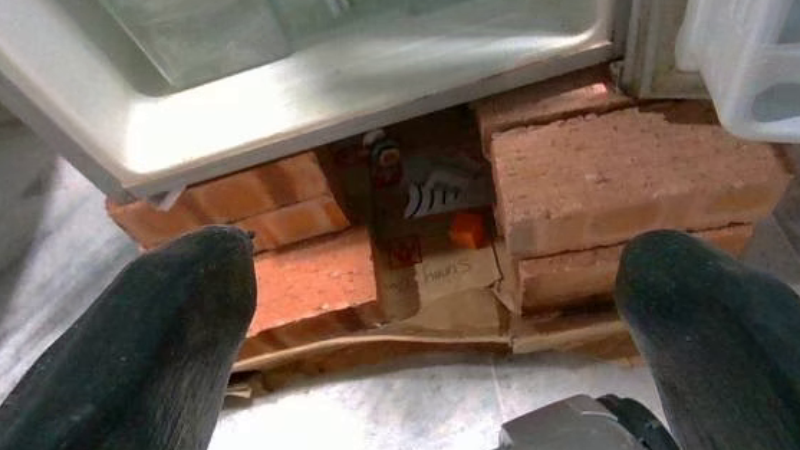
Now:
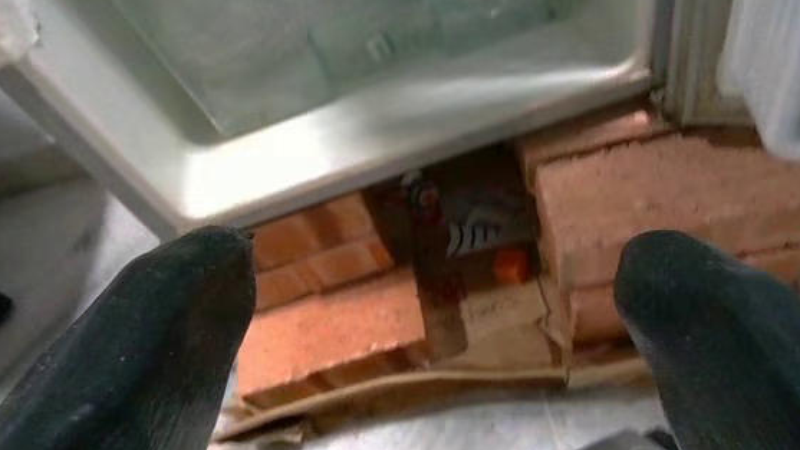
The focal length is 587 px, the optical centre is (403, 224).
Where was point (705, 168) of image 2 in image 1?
[659, 144]
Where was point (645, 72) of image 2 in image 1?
[605, 43]
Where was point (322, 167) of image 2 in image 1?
[276, 124]
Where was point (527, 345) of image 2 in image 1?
[478, 310]
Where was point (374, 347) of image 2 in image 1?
[325, 307]
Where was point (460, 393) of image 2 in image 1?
[410, 354]
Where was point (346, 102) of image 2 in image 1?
[303, 58]
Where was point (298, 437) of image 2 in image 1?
[247, 393]
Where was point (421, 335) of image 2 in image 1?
[373, 297]
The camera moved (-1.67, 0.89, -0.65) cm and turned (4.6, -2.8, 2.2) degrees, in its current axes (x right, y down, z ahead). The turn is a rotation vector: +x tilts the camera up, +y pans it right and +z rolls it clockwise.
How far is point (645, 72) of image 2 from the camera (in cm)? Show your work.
Match in image 1: (605, 43)
Lens distortion: small
Corrected for the turn = (605, 43) rotated by (-4.6, 2.8, -2.2) degrees = (627, 83)
Parallax in x = 627 - 645 = -18 px
Pixels from centre = 627 - 403 = 224 px
Depth = (focal length * move right - pixels from centre * move ahead) / parallax = (587 * (-1.67) - 224 * (-0.65)) / (-18) = (-980.29 - (-145.6)) / (-18) = -834.69 / (-18) = 46.4 cm
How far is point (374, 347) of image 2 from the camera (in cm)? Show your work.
Match in image 1: (325, 307)
Lens distortion: small
Corrected for the turn = (325, 307) rotated by (-4.6, 2.8, -2.2) degrees = (357, 358)
Parallax in x = 357 - 374 = -17 px
Pixels from centre = 357 - 403 = -46 px
Depth = (focal length * move right - pixels from centre * move ahead) / parallax = (587 * (-1.67) - (-46) * (-0.65)) / (-17) = (-980.29 - 29.9) / (-17) = -1010.19 / (-17) = 59.4 cm
